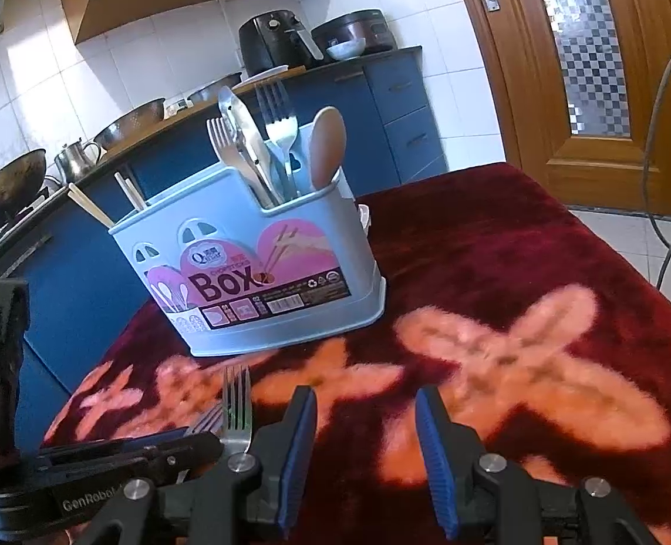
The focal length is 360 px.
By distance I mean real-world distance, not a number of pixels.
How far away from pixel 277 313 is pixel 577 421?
0.21 meters

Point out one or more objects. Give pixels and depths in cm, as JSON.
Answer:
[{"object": "box", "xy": [257, 273], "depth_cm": 24.6}]

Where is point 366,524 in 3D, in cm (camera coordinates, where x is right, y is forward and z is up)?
(1.2, 12.7, -10.7)

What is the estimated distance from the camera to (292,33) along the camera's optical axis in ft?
3.51

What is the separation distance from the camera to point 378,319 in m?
0.26

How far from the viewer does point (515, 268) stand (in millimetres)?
251

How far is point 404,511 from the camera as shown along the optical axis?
0.13m

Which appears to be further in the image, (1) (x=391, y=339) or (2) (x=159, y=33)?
(2) (x=159, y=33)

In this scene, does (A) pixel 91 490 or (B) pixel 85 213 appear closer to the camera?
(A) pixel 91 490

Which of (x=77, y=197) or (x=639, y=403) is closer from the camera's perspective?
(x=639, y=403)

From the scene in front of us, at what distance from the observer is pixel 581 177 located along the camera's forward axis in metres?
1.18

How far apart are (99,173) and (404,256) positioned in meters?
0.63

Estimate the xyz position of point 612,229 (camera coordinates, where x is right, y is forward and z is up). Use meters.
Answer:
(1.054, 1.086, 0.195)

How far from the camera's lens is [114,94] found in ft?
3.19

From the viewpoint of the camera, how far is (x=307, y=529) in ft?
0.44

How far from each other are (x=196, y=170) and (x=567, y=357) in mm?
797

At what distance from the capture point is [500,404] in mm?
155

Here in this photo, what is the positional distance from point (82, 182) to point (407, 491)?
2.402ft
